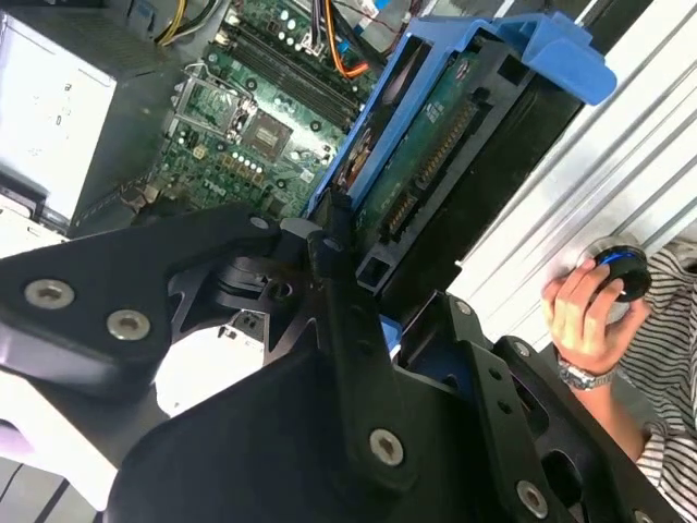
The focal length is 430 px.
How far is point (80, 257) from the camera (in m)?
0.077
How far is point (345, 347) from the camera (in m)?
0.081
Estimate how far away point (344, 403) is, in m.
0.069
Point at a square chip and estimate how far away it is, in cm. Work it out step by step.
Position in the image: (267, 135)
Opposite edges: (249, 125), (283, 147)
Span in pixels = sqrt((283 - 249)^2 + (147 - 125)^2) = 40 px
True span: about 4.1 cm
Depth = focal length * true span / span in pixels = 430 * 4.1 / 40 = 44.1 cm
